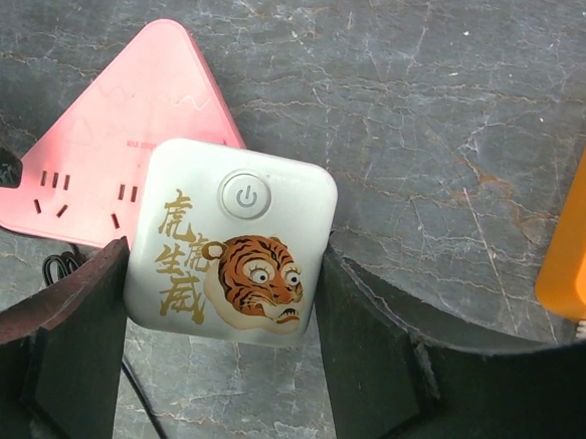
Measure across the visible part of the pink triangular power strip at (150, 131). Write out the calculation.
Physical size: about 11.1 cm
Edge pixels: (52, 237), (208, 71)
Size in the image = sqrt((208 - 52)^2 + (237 - 71)^2) = 228 px
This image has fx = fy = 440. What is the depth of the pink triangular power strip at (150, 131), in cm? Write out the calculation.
Distance = focal length * physical size / size in the image = 440 * 11.1 / 228 = 21.4 cm
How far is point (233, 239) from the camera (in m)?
0.121
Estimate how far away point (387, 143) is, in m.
0.235
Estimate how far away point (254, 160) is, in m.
0.123
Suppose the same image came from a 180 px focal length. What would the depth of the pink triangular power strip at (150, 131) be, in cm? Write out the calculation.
Distance = focal length * physical size / size in the image = 180 * 11.1 / 228 = 8.8 cm
